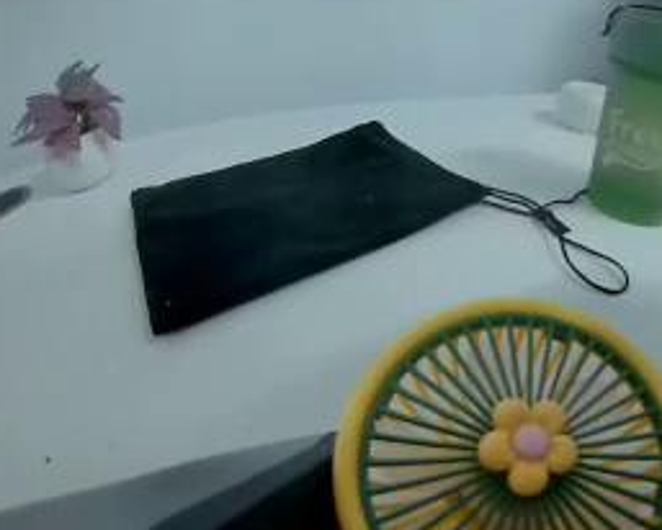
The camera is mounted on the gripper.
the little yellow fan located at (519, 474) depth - 7.4 cm
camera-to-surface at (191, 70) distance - 44.1 cm
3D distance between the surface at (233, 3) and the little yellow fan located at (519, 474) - 49.3 cm
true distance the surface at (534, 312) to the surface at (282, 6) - 45.6 cm
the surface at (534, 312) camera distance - 9.2 cm
